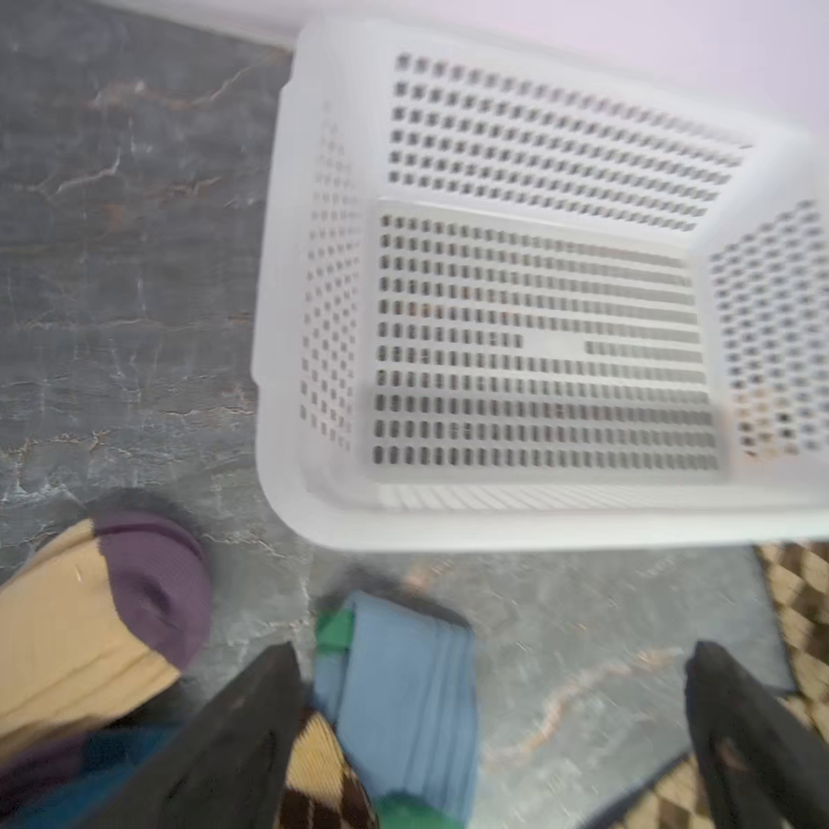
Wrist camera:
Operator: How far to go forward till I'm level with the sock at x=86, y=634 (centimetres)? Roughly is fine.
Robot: 9 centimetres
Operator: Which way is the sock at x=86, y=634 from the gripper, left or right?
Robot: left
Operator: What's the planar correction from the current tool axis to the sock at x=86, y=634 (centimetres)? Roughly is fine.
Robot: 19 centimetres to the left / 10 centimetres down
